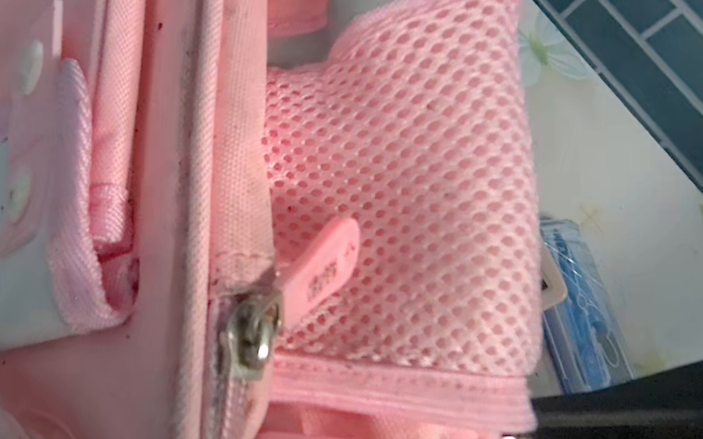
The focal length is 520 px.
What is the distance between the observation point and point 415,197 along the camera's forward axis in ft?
0.386

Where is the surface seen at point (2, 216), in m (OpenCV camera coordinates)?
(-0.090, -0.001, 0.118)

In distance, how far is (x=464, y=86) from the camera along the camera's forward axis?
0.123m

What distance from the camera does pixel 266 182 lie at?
11.6 cm

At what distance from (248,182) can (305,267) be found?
2.1 cm

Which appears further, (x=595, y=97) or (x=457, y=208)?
(x=595, y=97)

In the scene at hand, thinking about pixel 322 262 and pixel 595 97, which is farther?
pixel 595 97

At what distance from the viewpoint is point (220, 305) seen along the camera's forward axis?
0.101 metres

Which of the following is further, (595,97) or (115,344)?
(595,97)

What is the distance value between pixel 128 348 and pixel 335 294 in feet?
0.146

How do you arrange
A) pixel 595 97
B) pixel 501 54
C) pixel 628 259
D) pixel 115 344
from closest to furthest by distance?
pixel 115 344, pixel 501 54, pixel 628 259, pixel 595 97

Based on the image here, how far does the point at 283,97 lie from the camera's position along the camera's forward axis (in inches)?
4.87

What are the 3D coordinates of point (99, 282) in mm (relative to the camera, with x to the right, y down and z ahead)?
(-54, 13, 103)

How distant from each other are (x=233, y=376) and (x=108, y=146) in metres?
0.055

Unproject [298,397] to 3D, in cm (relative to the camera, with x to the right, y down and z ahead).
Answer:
(-1.1, 3.3, 10.5)

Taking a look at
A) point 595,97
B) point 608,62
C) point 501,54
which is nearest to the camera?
point 501,54

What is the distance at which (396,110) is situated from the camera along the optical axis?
0.122 metres

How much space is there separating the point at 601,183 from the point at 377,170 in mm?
453

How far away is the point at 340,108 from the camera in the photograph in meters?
0.123

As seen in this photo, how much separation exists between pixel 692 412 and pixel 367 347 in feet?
0.423

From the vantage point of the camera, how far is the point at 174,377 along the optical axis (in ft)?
0.313

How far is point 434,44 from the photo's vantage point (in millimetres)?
125

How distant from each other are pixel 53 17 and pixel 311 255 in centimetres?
8.9
